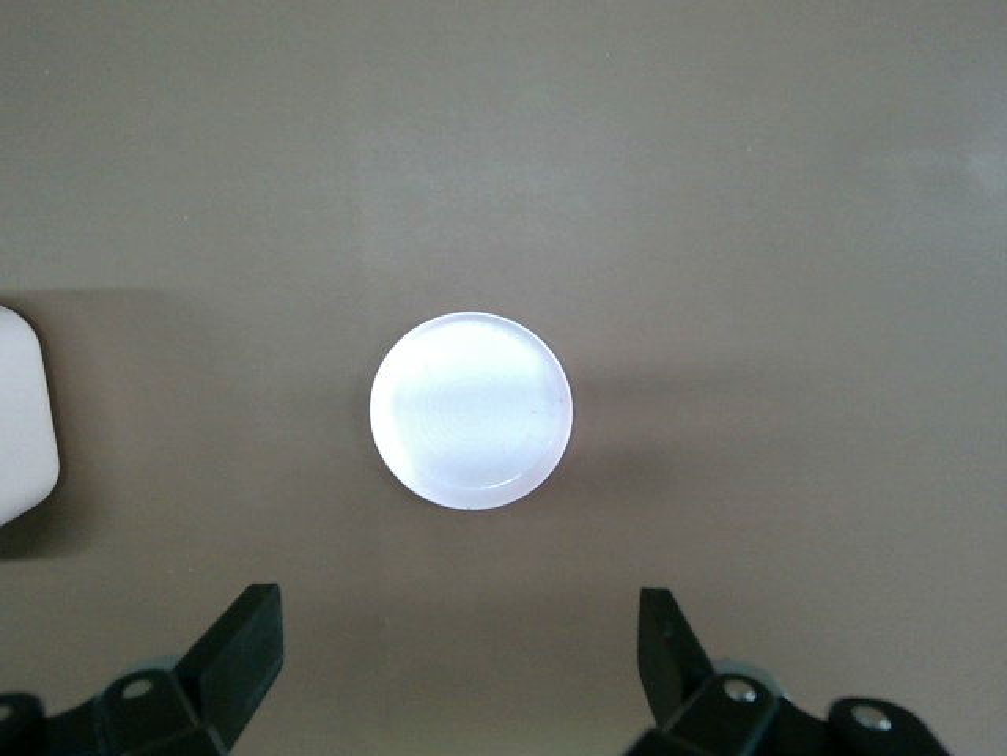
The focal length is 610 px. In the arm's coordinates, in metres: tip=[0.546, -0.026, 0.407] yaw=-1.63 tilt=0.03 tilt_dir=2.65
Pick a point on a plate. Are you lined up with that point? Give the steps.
Plate: at (469, 392)
Going straight down, the gripper lands at: (496, 383)
Offset right in the picture ≈ -0.025 m
Offset up in the picture ≈ -0.010 m
Picture right, in the arm's axes = (cos(yaw), sin(yaw)) = (cos(-1.63), sin(-1.63)) = (-0.059, -0.998)
Picture up, in the arm's axes = (-sin(yaw), cos(yaw)) = (0.998, -0.059)
Move = offset right × picture right + offset up × picture up = -0.025 × (-0.059, -0.998) + (-0.010) × (0.998, -0.059) = (-0.009, 0.026) m
New position = tip + move = (0.546, -0.026) + (-0.009, 0.026) = (0.537, 0.000) m
Distance to move = √((-0.009)² + 0.026²) = 0.028 m
Lined up (within 0.02 m)? 0.028 ≥ 0.02, so no
